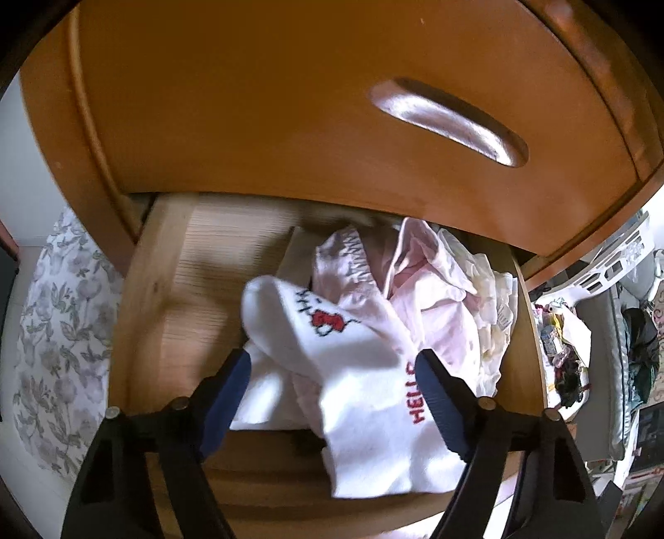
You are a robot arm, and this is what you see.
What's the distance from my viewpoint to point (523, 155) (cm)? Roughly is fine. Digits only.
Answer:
10
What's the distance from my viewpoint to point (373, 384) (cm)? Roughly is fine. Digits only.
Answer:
12
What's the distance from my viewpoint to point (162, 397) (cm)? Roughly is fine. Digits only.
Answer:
15
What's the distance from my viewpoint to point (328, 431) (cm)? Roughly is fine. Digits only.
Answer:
12
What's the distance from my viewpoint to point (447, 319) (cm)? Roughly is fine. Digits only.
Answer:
16
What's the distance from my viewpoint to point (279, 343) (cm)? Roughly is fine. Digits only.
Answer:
13
